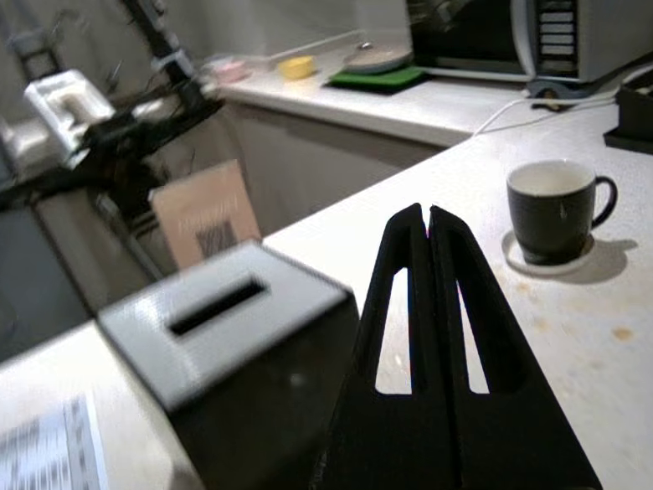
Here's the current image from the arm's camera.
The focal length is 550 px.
Q: What distance is there between the black cup at <555, 208> and pixel <579, 190>?
A: Approximately 0.03m
Q: Can you tell how far the black cup at <555, 208> is from the camera?
A: Approximately 0.53m
Q: So how far away from us is pixel <268, 24> in this picture?
A: Approximately 1.88m
Q: From where this photo was taken, how far away is pixel <579, 190>?
A: Approximately 0.52m
